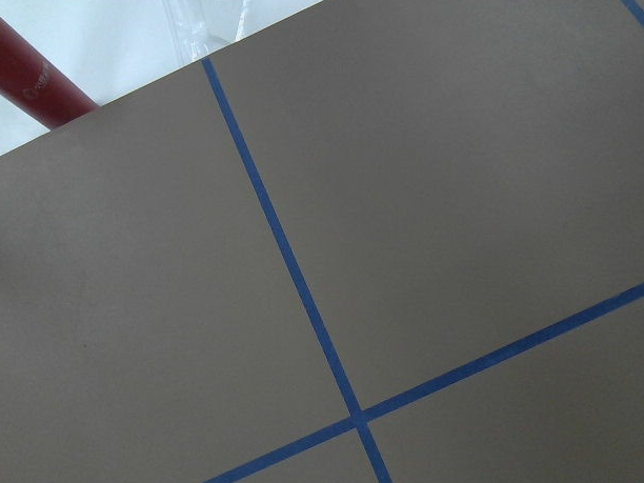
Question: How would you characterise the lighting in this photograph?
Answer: Dim and somewhat uneven

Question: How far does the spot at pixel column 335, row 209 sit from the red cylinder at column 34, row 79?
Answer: Looks like 31.3 centimeters.

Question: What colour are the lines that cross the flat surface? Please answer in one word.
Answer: Blue

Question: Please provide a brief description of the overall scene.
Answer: The view shows a flat, greyish-brown surface marked with straight lines that cross one another. Beyond its edge, at the upper left, there is a pale area with part of a cylindrical object and some clear, shiny material.

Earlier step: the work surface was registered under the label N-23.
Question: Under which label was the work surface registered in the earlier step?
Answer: N-23

